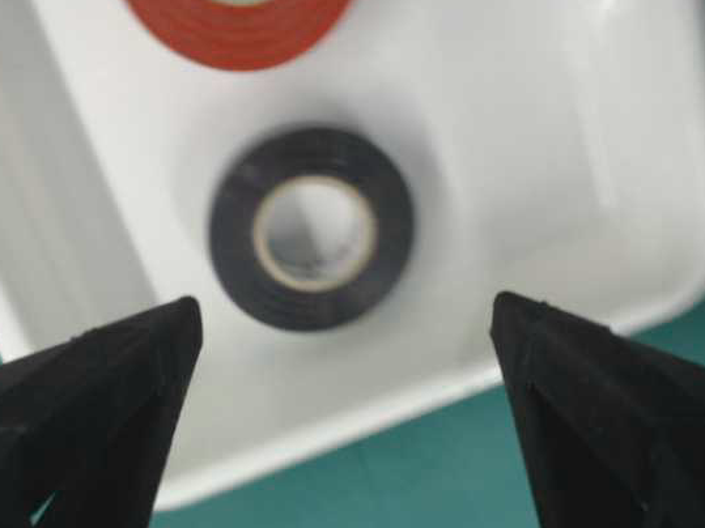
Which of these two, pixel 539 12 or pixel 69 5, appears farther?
pixel 539 12

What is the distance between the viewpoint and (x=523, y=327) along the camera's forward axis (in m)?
0.136

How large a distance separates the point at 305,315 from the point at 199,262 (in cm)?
4.0

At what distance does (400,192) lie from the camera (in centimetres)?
26.4

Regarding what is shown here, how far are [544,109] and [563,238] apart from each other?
0.045 meters

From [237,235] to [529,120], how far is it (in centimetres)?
10.4

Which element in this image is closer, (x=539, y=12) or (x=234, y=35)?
(x=234, y=35)

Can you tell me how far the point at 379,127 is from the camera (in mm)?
276

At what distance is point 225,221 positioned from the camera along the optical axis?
25.8 centimetres

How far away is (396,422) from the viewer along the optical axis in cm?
30.5

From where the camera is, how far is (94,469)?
12.4 cm

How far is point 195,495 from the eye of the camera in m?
0.255

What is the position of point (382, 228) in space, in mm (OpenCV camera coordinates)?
(9, -11, 266)

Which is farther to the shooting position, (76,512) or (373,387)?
(373,387)

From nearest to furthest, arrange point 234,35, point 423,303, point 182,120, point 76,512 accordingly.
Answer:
point 76,512 < point 234,35 < point 182,120 < point 423,303

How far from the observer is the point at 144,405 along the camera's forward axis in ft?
0.435

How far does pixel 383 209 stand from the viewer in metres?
0.265

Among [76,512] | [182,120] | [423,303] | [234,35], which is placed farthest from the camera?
[423,303]

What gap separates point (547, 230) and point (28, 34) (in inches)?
6.96

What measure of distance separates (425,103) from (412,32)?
0.074ft

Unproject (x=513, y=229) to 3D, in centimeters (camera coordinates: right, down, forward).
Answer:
(5.5, -1.2, 29.2)

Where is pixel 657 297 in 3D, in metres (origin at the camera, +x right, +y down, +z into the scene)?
(0.095, 0.010, 0.266)

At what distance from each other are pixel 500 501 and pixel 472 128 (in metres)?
0.141
